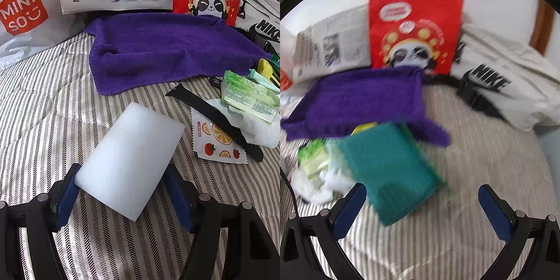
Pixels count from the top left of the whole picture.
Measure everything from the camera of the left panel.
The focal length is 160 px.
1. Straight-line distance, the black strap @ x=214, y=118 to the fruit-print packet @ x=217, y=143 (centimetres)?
About 2.9 centimetres.
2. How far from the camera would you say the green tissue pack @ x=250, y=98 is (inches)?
Around 4.7 inches.
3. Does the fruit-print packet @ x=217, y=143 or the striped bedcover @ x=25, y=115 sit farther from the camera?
The striped bedcover is farther.
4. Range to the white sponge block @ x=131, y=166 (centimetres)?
The white sponge block @ x=131, y=166 sits about 9.0 centimetres away.
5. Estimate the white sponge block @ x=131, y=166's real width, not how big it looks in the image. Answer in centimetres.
Roughly 4.5 centimetres.
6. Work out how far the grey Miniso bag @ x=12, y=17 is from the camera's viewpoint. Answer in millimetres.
Maybe 169 millimetres.
